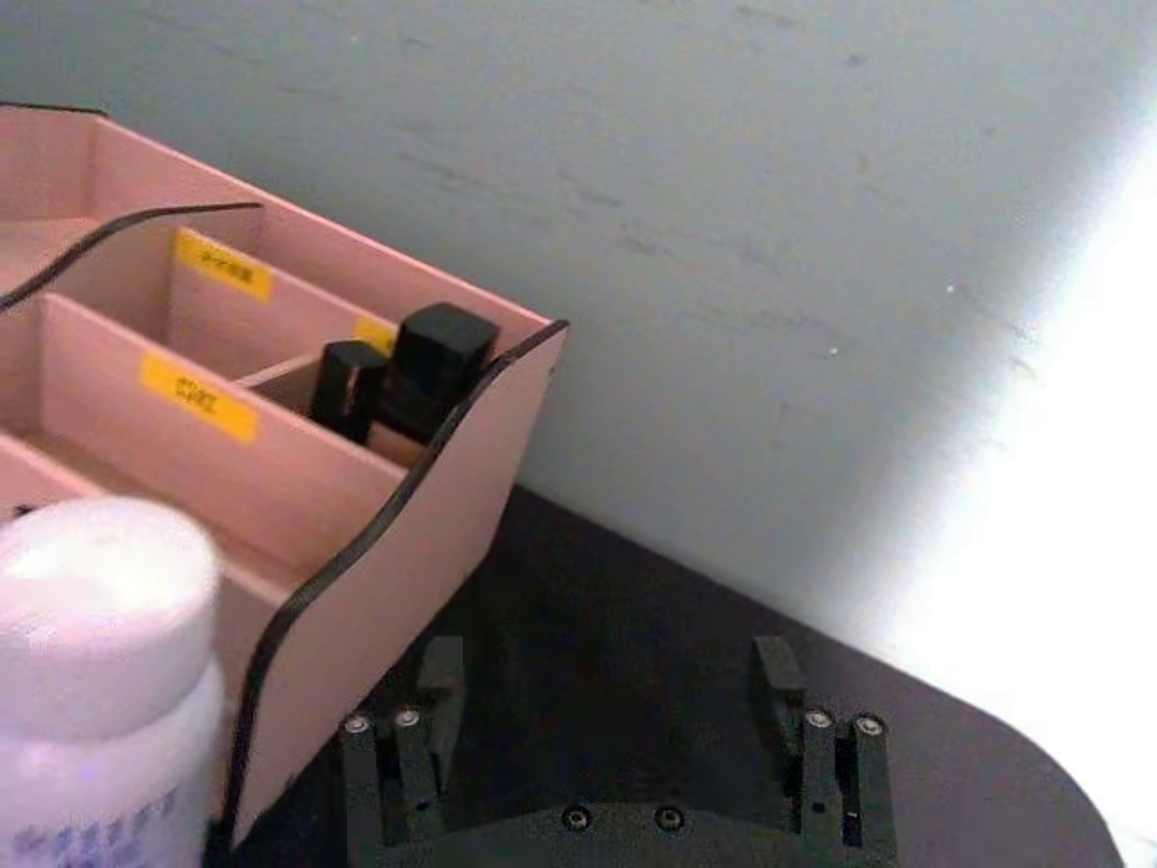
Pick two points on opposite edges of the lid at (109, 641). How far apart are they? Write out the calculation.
Actual size ~ 3.9 cm
Opposite edges: (109, 498), (109, 735)
Size in pixels = 735 - 498 = 237 px
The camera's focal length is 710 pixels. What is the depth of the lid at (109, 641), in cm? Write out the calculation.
Distance from the camera = focal length * actual size / size in pixels = 710 * 3.9 / 237 = 11.7 cm
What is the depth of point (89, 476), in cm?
27.1
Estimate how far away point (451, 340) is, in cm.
24.0
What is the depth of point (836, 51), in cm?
33.3
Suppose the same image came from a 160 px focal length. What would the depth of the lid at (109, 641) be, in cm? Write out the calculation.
Distance from the camera = focal length * actual size / size in pixels = 160 * 3.9 / 237 = 2.6 cm
